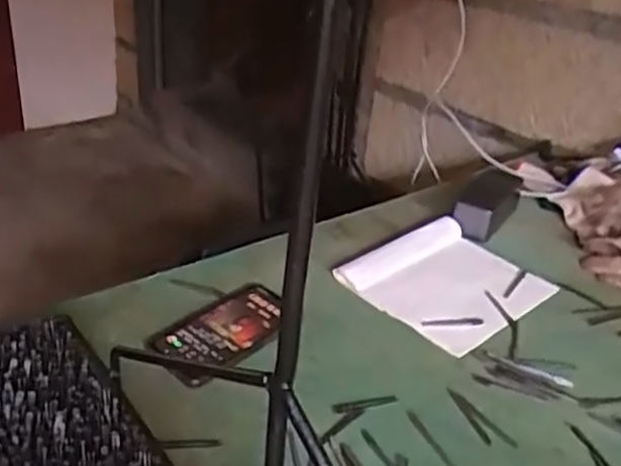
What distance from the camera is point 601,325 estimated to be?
31.19 inches

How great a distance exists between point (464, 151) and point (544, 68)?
0.231 metres

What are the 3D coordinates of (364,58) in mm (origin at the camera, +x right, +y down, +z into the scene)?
(106, -354, 1402)

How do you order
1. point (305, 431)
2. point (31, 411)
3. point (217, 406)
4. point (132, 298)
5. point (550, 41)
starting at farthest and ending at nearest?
point (550, 41), point (132, 298), point (217, 406), point (31, 411), point (305, 431)

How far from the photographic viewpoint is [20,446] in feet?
1.493

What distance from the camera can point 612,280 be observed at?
2.838 ft

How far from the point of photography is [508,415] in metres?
0.665

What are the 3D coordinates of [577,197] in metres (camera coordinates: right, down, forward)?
(0.364, -0.050, 0.998)

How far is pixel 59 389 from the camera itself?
1.659 ft

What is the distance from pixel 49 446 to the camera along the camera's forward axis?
45.8cm

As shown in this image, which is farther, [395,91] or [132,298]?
[395,91]

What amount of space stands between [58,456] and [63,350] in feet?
0.390

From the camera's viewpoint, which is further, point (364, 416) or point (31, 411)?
point (364, 416)

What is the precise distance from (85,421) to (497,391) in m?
0.397

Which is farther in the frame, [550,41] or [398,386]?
[550,41]

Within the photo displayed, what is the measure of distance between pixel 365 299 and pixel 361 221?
0.157 m

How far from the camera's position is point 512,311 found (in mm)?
803

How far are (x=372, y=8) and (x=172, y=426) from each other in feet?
2.903

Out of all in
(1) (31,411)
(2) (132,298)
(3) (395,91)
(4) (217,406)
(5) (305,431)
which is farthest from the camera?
(3) (395,91)

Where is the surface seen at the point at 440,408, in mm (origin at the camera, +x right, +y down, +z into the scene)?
(118, 162, 660)

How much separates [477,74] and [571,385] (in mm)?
758

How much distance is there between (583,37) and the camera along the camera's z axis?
44.15 inches

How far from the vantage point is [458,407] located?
66.3 centimetres
